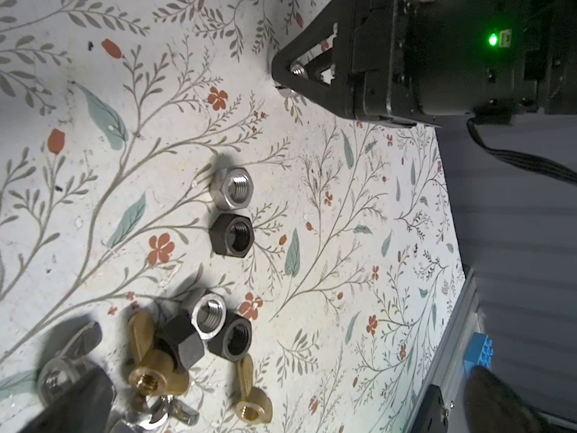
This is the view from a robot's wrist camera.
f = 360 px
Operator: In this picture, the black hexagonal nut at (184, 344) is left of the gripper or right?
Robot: left
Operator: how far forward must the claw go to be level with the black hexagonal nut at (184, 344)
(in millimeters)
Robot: 61
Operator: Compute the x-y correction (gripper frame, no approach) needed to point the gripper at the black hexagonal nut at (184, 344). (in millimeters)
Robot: 48 to the left; 54 down
